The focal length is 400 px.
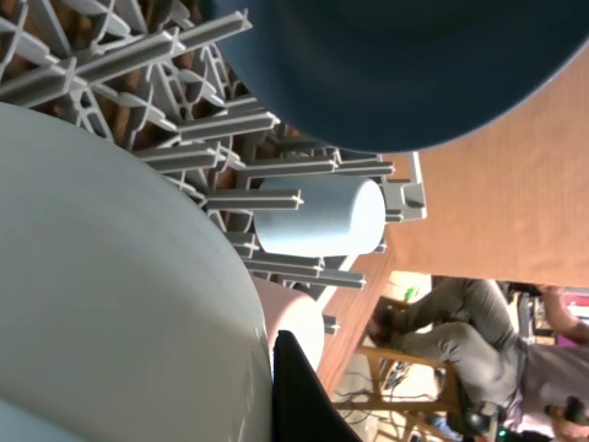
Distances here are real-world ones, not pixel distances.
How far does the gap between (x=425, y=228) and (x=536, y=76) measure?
49.9cm

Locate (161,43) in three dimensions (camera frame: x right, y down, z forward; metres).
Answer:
(-0.057, -0.076, 0.166)

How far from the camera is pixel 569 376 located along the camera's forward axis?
1558mm

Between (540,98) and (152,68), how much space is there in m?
0.412

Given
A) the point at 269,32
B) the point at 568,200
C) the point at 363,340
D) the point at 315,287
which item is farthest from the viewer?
the point at 363,340

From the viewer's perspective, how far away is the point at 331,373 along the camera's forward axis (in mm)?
506

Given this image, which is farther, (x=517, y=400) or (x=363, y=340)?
(x=363, y=340)

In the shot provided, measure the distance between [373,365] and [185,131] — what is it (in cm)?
187.8

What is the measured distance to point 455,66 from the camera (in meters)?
0.172

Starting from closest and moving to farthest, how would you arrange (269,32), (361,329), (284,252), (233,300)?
1. (233,300)
2. (269,32)
3. (284,252)
4. (361,329)

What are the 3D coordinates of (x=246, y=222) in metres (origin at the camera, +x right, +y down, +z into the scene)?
(-0.039, 0.001, 0.315)

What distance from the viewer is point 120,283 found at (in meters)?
0.064

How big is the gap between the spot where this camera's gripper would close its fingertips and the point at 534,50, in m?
0.135

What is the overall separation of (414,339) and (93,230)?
6.111 feet

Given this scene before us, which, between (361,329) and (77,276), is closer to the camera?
(77,276)

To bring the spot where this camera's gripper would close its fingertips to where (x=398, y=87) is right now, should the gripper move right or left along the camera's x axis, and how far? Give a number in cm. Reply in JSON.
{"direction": "right", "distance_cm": 5.6}

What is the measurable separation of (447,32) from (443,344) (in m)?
1.646

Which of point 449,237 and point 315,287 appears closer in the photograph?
point 315,287

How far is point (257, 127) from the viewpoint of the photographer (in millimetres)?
230

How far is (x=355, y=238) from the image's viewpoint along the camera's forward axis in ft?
0.957

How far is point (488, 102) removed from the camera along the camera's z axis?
15.3cm

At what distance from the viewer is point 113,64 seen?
18.5 cm

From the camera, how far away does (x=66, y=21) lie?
205 millimetres

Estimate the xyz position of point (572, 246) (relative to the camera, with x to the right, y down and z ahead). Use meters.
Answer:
(0.351, 0.032, 0.531)

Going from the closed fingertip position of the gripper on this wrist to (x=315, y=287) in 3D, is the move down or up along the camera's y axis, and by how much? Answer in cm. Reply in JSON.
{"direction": "down", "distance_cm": 3.4}

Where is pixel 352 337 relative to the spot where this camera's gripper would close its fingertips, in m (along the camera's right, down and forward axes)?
(0.087, 0.125, 0.461)

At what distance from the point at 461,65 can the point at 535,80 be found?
0.039 m
